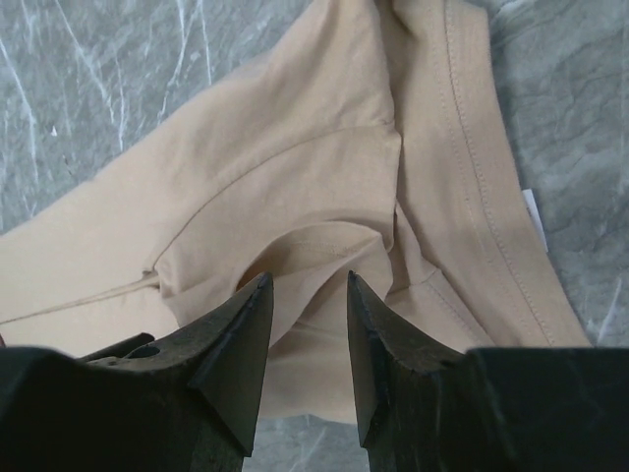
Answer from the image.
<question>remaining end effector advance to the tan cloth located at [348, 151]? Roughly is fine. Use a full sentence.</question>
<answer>Ignoring sideways offset, the tan cloth located at [348, 151] is ahead of the fingertips along the gripper's pointing direction by 9 centimetres.</answer>
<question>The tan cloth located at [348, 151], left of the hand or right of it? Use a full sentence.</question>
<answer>To grasp the tan cloth located at [348, 151], the jaws have to slide right.</answer>
